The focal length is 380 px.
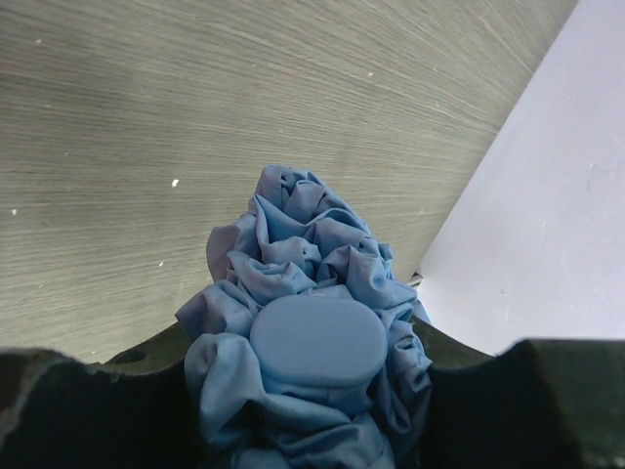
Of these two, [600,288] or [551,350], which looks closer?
[551,350]

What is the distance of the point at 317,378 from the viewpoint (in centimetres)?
7.2

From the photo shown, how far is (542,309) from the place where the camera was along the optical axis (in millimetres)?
599

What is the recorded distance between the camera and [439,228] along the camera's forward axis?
646mm

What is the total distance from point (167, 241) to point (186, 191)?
3.7 centimetres

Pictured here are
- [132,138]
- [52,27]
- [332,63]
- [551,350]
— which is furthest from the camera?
[332,63]

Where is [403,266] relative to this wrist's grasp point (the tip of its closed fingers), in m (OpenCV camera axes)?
(0.151, 0.030, 0.476)

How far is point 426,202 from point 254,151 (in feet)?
1.11

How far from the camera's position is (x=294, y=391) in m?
0.07

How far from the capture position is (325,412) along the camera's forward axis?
71mm

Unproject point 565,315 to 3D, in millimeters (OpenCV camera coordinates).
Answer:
(386, 120, 580)

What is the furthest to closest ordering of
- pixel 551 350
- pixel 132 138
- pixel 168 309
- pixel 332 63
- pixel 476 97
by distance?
pixel 476 97
pixel 168 309
pixel 332 63
pixel 132 138
pixel 551 350

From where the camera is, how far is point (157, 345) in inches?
3.18

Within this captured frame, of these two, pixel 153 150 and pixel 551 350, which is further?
pixel 153 150

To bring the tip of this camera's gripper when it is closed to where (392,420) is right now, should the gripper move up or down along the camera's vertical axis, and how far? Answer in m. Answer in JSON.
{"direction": "down", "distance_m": 0.019}

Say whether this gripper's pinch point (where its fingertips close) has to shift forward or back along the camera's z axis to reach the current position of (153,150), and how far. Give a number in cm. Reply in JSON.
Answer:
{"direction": "forward", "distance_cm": 6.0}

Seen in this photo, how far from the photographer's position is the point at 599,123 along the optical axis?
0.53 meters

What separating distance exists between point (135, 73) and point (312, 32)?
0.374 feet

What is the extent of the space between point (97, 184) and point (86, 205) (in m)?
0.01

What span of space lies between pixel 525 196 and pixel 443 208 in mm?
128

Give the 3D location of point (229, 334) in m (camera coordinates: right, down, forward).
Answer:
(-0.017, 0.019, 0.076)

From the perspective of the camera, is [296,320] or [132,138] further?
[132,138]

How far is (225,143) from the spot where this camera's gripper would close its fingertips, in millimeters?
130

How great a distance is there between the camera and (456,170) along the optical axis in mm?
546

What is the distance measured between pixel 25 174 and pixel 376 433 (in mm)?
186

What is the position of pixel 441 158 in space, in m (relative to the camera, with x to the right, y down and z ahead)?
(0.164, -0.099, 0.487)

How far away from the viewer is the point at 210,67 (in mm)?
205
